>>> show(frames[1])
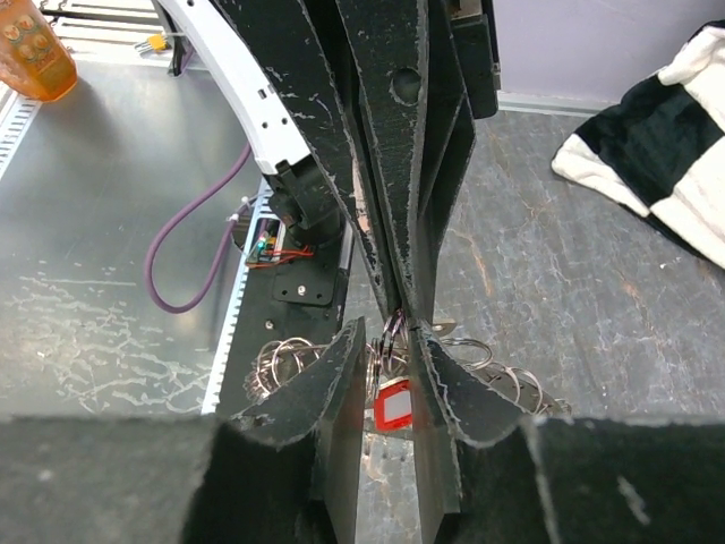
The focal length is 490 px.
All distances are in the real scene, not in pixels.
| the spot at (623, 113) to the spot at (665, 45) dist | 13.8 cm |
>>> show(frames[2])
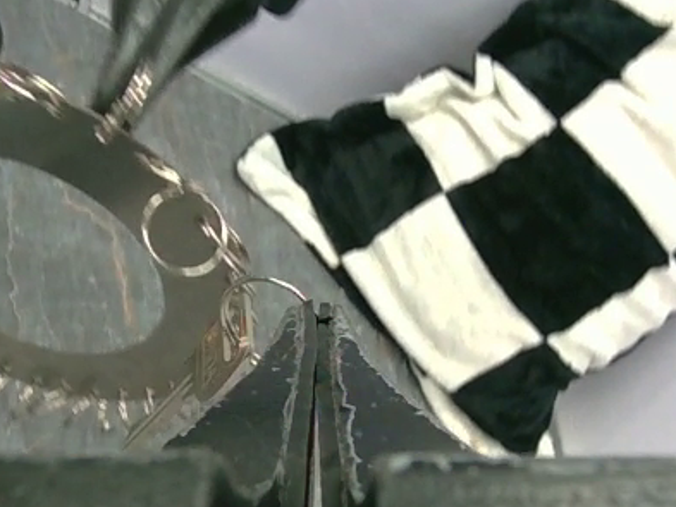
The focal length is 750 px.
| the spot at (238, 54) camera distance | 78.4 cm |
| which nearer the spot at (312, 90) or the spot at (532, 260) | the spot at (532, 260) |
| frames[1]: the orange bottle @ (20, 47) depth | 63.3 cm |
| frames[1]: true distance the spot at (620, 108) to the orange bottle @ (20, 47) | 76.0 cm |
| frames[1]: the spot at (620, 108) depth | 60.9 cm |
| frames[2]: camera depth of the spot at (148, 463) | 3.4 cm |
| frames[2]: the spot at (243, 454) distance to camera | 7.7 cm |
